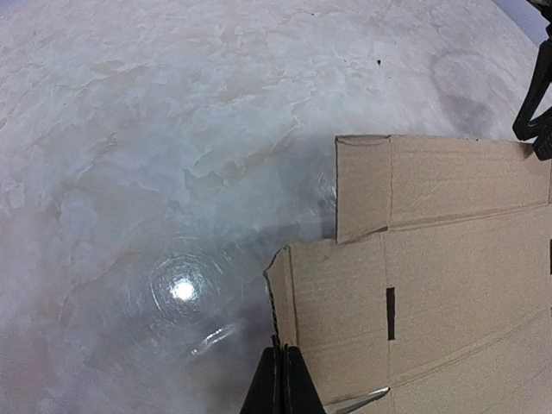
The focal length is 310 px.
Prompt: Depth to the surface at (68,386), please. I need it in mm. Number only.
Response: 116

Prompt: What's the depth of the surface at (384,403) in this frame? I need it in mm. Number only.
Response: 139

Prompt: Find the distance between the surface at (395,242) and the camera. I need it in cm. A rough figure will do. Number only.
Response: 15

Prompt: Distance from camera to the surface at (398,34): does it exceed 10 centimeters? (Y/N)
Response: Y

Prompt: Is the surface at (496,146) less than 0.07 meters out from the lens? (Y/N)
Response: N

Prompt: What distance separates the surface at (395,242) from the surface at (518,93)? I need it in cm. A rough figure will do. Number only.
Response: 31

